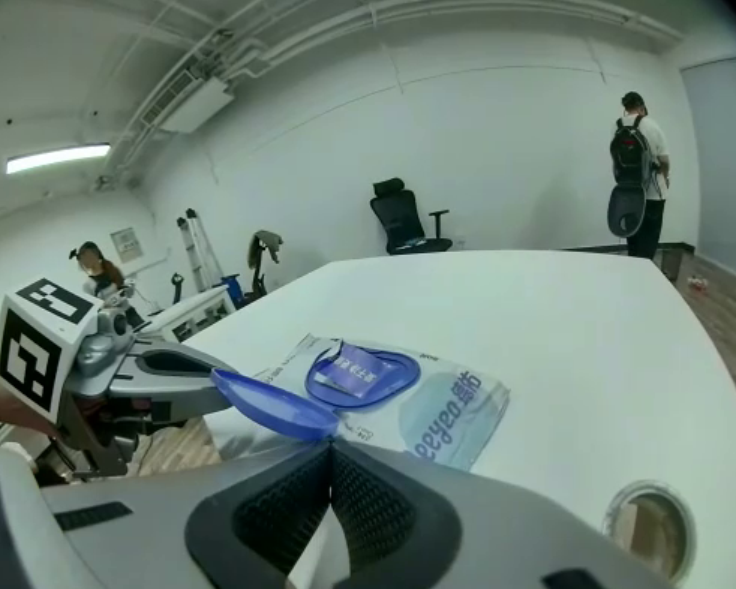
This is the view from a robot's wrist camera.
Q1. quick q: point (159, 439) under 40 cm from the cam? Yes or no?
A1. no

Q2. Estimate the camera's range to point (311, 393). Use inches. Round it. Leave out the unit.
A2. 7

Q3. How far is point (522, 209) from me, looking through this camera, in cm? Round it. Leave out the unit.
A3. 217

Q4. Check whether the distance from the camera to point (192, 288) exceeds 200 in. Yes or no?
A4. no

